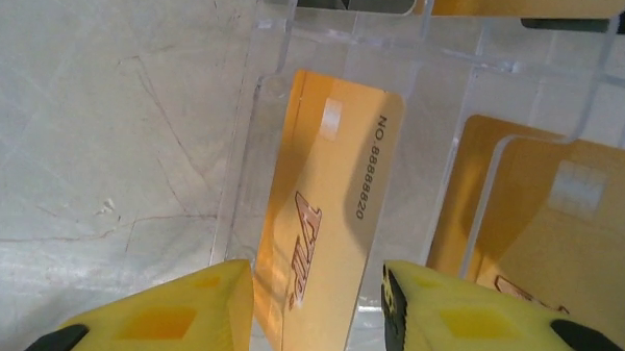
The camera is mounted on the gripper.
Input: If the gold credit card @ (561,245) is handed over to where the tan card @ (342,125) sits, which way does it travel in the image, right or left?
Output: Left.
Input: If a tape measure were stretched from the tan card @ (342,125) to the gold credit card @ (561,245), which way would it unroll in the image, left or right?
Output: Right.
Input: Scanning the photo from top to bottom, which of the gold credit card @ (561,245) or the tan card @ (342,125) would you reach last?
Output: The gold credit card.
